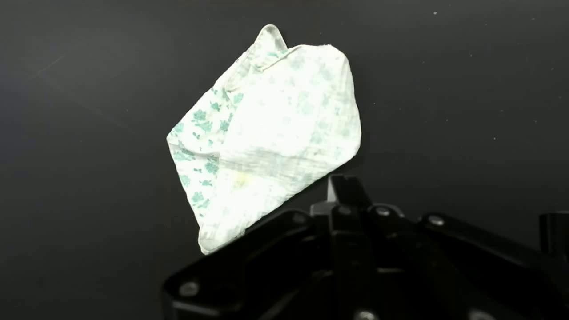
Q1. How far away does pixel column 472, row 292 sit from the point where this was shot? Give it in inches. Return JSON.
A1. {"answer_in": 3}

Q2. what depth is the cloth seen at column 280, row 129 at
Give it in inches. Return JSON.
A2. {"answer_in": 13}

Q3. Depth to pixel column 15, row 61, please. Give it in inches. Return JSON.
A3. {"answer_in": 15}

